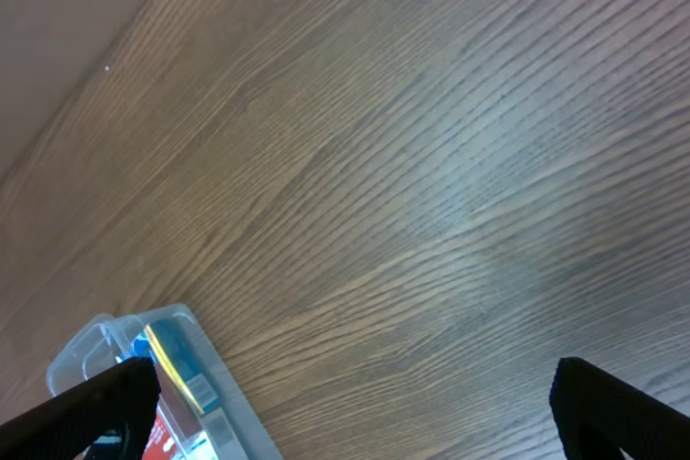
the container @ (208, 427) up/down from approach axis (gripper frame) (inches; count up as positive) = -11.4
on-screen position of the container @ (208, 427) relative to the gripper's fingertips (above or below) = below
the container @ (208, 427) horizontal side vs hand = left
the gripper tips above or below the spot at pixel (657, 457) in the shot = above
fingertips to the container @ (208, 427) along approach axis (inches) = 8.9
